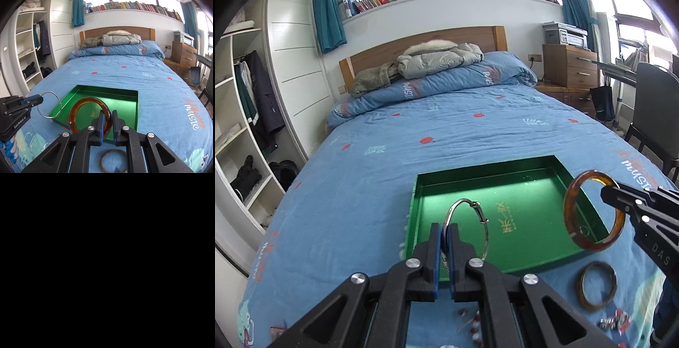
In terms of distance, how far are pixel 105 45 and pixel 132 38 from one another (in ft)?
1.355

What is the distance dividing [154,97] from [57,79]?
26.81 inches

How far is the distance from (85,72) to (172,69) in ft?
4.710

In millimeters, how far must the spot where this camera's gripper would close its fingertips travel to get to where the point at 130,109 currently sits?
178

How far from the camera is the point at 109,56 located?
1.051m

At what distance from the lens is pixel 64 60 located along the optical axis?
1421 millimetres

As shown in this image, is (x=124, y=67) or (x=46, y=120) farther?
(x=124, y=67)

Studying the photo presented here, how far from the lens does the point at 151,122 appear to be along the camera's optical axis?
228mm

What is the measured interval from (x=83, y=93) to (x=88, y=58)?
0.795m

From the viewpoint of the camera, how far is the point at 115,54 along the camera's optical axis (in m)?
1.094

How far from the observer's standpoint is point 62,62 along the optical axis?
137.1 centimetres

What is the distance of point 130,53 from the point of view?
105.5cm

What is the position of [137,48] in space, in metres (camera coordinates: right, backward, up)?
(0.411, -1.017, 0.615)

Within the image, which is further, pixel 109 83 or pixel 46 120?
pixel 109 83

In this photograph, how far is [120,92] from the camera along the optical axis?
0.349 m

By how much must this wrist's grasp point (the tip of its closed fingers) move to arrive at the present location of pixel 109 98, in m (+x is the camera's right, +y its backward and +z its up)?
(0.002, -0.215, 0.003)

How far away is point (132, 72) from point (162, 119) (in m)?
0.403

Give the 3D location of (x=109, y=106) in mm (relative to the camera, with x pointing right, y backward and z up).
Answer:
(5, -309, -58)

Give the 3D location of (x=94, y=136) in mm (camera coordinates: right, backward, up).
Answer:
(-13, -67, -43)

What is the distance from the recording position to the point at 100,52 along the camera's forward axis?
1122mm

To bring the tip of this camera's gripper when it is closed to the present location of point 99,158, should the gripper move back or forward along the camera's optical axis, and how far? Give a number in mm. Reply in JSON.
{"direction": "forward", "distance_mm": 24}

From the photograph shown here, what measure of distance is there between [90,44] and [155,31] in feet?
4.316

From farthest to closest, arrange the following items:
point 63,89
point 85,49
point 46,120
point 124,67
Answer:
point 85,49 > point 124,67 > point 63,89 > point 46,120

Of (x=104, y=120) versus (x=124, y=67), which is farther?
(x=124, y=67)

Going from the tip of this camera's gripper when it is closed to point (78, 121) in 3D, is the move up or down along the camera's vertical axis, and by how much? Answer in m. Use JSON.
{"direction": "down", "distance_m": 0.069}

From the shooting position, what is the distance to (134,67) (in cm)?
64.0

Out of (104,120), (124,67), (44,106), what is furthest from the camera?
(124,67)
